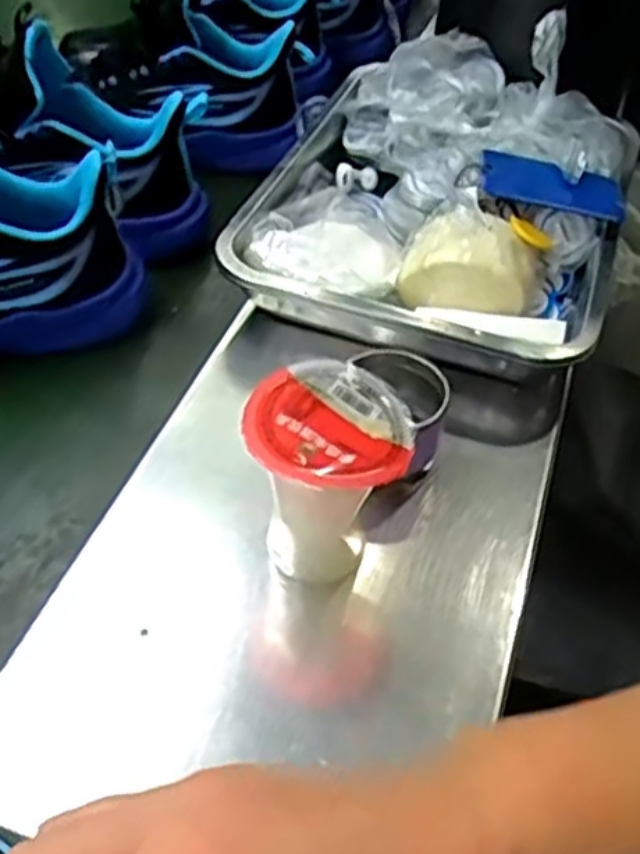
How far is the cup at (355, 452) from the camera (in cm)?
46.0
